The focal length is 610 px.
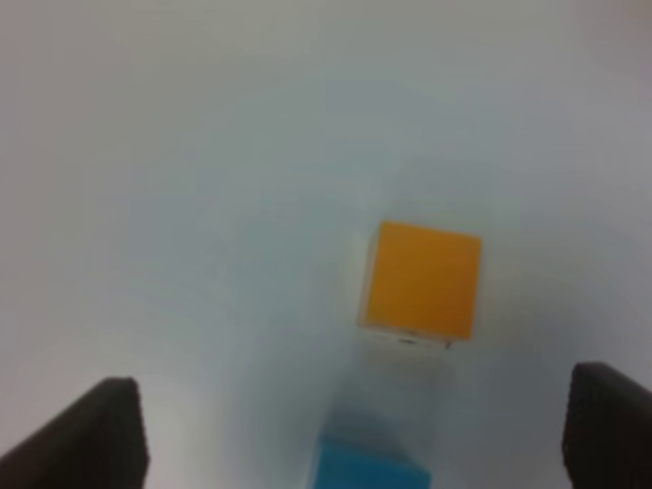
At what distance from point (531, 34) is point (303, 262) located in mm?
158

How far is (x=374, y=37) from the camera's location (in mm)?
295

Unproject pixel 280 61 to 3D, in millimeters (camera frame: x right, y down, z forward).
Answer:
(-20, -87, 289)

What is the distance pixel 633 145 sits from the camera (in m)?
0.292

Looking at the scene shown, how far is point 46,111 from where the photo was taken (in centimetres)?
27.6

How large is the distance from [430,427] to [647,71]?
20.0cm

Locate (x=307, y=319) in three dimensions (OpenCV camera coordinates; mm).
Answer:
(-7, 31, 264)

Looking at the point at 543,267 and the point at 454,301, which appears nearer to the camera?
the point at 454,301

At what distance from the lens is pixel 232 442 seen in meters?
0.252

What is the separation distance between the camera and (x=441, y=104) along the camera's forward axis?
0.950 feet

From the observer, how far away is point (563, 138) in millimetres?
290

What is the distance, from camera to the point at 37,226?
10.41 inches

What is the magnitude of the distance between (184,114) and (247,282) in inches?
3.24

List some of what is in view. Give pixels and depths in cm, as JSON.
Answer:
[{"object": "orange cube", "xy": [424, 280], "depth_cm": 23.2}, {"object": "cyan-blue cube", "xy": [368, 471], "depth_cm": 21.9}]

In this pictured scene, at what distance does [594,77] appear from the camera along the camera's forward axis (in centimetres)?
29.8

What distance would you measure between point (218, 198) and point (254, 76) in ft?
0.199
